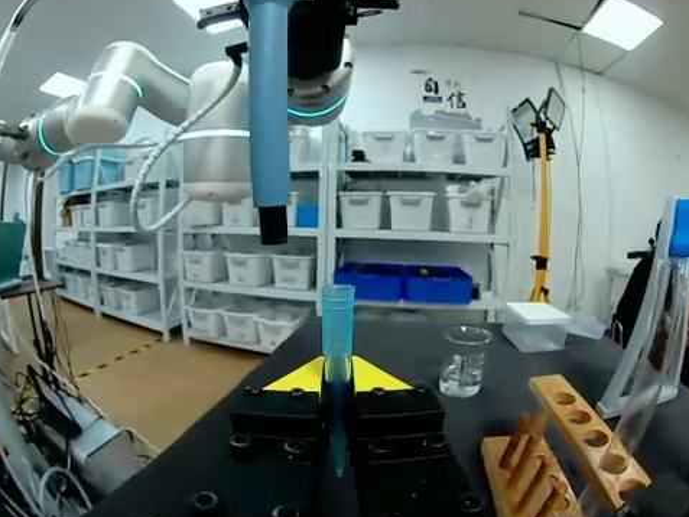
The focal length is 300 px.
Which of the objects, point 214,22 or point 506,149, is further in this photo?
point 506,149

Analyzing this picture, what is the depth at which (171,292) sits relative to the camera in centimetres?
240.7

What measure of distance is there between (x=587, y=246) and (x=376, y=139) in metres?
1.981

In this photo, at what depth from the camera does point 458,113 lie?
2136 millimetres

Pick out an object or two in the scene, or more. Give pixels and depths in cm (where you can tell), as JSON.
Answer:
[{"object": "pipette", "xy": [270, 58], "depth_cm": 7.0}, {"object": "beaker", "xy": [464, 361]}]

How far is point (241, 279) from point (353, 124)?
4.872 ft

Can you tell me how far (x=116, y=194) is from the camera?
2.685 m

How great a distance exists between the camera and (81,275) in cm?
262.9

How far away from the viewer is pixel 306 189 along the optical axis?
234.4 cm

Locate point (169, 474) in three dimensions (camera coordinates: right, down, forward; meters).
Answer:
(-0.153, 0.193, 0.185)

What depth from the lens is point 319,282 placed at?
1915 millimetres

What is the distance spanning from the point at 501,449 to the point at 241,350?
2259mm

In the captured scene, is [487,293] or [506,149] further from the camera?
[487,293]

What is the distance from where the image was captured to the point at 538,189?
2.046 meters

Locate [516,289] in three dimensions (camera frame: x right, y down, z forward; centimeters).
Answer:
(137.1, 25.5, 215.2)

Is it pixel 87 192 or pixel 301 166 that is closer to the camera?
pixel 301 166

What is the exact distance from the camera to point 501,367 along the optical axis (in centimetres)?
42.4

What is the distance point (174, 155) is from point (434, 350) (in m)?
2.536
